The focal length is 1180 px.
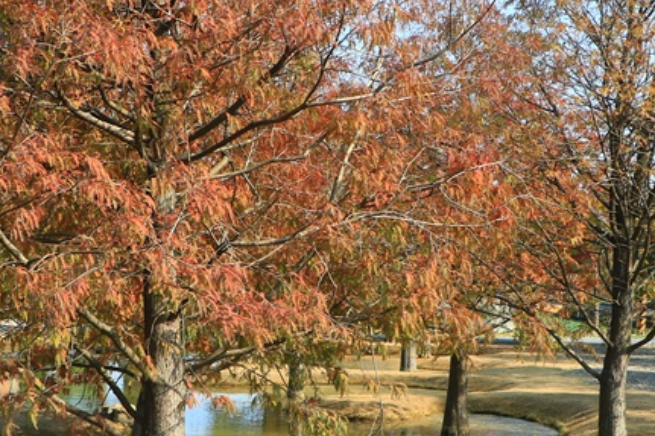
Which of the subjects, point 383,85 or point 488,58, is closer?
point 383,85

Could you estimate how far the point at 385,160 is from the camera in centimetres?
1312

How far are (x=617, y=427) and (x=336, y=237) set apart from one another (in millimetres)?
9175

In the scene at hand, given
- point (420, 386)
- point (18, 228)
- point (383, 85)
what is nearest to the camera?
point (18, 228)

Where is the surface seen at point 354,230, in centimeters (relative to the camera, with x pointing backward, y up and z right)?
(-1259, -13, 29)

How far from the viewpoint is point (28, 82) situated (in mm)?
10926

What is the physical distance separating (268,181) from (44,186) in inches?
132

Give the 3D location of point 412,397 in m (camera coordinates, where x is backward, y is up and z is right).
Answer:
(-34.66, -5.28, 2.50)

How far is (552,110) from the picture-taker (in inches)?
723

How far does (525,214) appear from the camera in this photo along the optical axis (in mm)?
17040

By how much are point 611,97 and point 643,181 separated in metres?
1.51

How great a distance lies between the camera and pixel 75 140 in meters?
12.4

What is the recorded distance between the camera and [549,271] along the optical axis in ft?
63.6

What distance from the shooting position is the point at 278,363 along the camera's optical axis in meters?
13.6

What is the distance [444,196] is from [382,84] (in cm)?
191

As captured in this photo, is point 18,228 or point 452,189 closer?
point 18,228

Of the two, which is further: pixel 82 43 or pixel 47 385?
pixel 47 385

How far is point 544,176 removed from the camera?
60.0ft

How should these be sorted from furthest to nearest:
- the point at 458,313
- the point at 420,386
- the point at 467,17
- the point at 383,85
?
the point at 420,386
the point at 467,17
the point at 458,313
the point at 383,85

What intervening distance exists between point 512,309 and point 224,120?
847cm

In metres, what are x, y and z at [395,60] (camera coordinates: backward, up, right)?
(-12.76, 1.71, 0.74)

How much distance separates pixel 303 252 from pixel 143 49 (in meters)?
3.06

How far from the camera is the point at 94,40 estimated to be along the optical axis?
1056 centimetres
